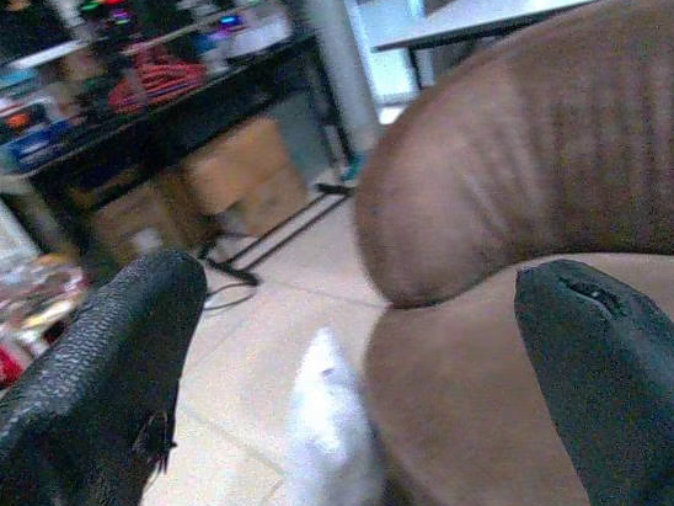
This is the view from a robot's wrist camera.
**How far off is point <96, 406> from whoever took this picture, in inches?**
Approx. 2.4 in

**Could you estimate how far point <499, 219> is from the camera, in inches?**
Approx. 33.7 in

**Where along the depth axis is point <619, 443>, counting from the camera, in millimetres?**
Approx. 71 mm

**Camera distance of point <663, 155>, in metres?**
Approx. 0.730 m

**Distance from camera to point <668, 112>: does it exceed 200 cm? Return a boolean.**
False

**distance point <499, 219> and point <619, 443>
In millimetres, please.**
Approx. 823 mm

